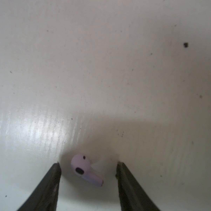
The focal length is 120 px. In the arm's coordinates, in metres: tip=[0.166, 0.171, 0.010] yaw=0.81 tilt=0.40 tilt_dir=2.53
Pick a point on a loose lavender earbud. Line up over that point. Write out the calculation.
Loose lavender earbud: pixel (82, 167)
Spot straight below the gripper: (86, 169)
Gap right in the picture ≈ -0.003 m
Gap up in the picture ≈ 0.002 m
Picture right, in the arm's axes = (cos(yaw), sin(yaw)) = (cos(0.81), sin(0.81)) = (0.689, 0.724)
Picture up, in the arm's axes = (-sin(yaw), cos(yaw)) = (-0.724, 0.689)
Move = gap right × picture right + gap up × picture up = -0.003 × (0.689, 0.724) + 0.002 × (-0.724, 0.689) = (-0.004, -0.001) m
Target = tip + move = (0.166, 0.171) + (-0.004, -0.001) = (0.162, 0.170) m
Distance to move = √((-0.004)² + (-0.001)²) = 0.004 m
Lined up before moving (within 0.02 m)? 0.004 < 0.02, so yes
